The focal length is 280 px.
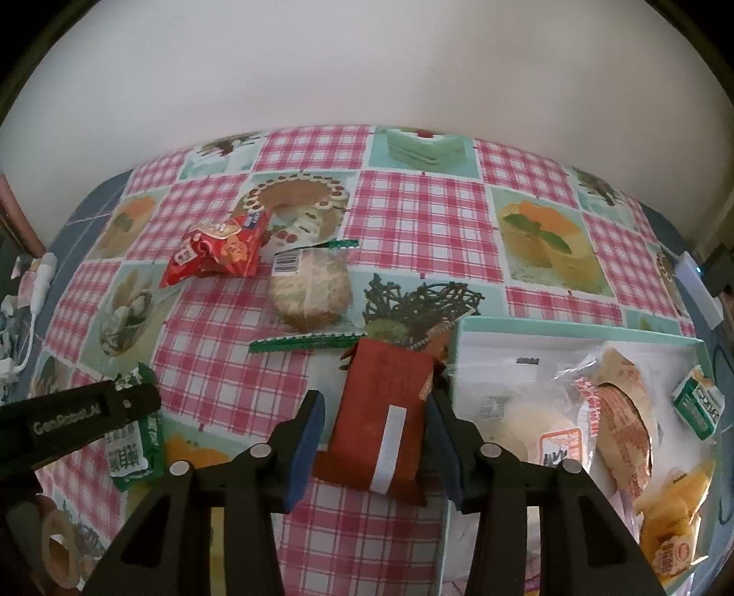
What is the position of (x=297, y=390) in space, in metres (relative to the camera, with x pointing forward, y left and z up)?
(0.150, 0.042, -0.037)

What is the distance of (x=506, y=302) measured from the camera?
17.8 cm

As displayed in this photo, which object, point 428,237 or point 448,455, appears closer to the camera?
point 448,455

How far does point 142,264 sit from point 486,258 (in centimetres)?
31.0

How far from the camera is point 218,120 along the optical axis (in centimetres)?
28.7

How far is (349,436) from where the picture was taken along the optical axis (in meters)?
0.11

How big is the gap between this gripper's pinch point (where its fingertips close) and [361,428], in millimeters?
17

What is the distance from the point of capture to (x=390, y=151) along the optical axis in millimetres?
252

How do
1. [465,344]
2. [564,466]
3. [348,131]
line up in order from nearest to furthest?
[564,466] → [465,344] → [348,131]

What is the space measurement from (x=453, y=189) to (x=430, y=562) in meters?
0.28

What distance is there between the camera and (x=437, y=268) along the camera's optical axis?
7.50 inches

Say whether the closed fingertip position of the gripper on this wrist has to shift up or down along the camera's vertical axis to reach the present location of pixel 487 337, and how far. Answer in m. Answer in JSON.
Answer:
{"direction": "up", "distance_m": 0.029}

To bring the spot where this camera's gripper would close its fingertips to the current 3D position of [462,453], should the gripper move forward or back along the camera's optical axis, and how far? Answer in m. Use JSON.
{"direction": "back", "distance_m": 0.054}

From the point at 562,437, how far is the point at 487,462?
0.05m

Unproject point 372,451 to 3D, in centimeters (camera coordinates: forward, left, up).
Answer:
(11.1, 0.0, -5.4)

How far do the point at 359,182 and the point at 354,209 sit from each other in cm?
3.9

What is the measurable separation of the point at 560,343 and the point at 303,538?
181mm

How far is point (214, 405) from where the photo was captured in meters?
0.14

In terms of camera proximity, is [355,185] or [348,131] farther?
[348,131]

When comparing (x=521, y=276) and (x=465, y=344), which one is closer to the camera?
(x=465, y=344)

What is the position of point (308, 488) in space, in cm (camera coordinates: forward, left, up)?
(12.4, 3.3, -8.4)

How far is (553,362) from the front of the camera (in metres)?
0.11

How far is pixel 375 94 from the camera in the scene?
25.9 cm

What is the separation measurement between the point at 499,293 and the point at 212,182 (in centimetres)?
31.1

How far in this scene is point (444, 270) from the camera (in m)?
0.19

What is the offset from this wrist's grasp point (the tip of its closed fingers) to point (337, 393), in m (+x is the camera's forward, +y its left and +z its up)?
(0.021, 0.020, -0.001)

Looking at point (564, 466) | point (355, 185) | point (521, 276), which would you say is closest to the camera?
point (564, 466)
